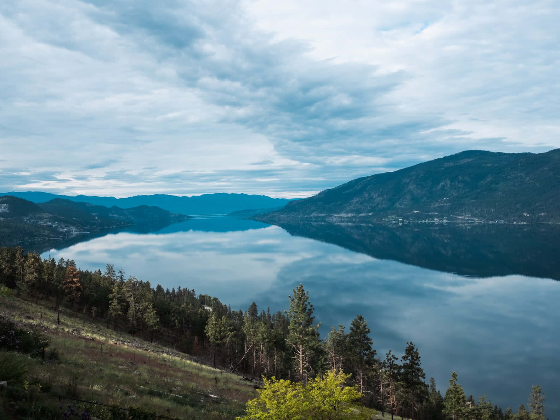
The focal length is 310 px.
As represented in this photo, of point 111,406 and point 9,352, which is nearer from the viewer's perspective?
point 111,406

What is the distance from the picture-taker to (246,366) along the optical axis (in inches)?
2653

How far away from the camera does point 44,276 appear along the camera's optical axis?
67.5 meters

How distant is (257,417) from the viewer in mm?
15418

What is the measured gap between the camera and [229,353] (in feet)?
223

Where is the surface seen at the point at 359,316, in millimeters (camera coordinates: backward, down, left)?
(-50347, 17231, -12843)

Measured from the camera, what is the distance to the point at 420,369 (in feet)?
142

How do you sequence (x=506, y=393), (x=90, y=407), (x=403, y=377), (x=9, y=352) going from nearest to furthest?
1. (x=90, y=407)
2. (x=9, y=352)
3. (x=403, y=377)
4. (x=506, y=393)

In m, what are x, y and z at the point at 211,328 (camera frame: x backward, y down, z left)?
(-62.68, 23.66, 13.68)

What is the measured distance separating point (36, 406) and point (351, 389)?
13.9 metres

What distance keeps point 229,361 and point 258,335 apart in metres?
15.0

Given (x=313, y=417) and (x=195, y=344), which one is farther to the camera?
(x=195, y=344)

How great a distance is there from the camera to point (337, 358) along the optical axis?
48.2 m

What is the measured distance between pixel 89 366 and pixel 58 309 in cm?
4343

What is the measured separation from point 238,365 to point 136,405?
5635 centimetres

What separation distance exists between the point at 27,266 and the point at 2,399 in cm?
7639

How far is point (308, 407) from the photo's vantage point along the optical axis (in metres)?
15.4

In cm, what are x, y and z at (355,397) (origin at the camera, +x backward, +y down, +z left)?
(-1626, 978, -395)

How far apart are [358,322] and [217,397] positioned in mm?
32479

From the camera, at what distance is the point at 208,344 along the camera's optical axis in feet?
259

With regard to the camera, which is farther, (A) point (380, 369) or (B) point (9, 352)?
(A) point (380, 369)

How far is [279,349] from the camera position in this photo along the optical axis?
6106cm

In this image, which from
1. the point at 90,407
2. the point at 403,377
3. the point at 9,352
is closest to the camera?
the point at 90,407
